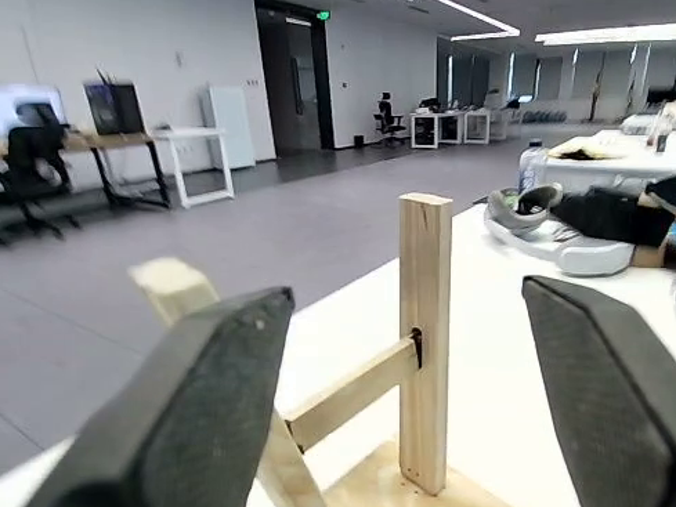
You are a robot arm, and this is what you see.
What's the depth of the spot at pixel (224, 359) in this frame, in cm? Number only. 6.9
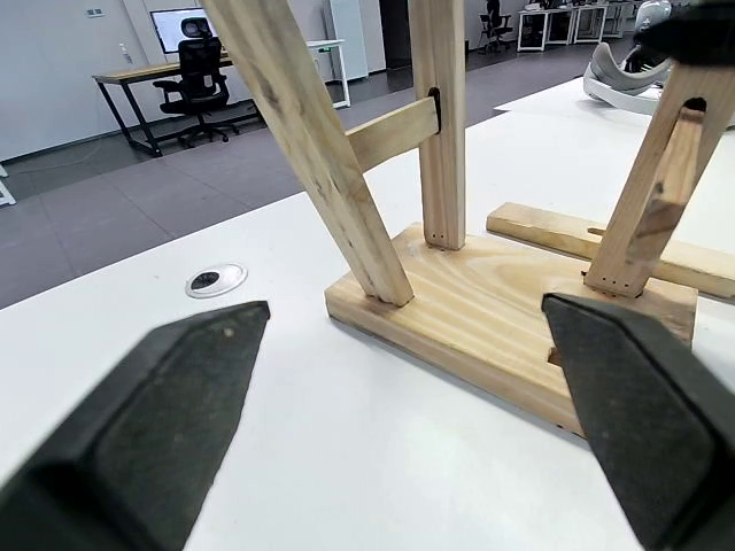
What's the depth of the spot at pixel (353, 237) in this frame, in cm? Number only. 22.2
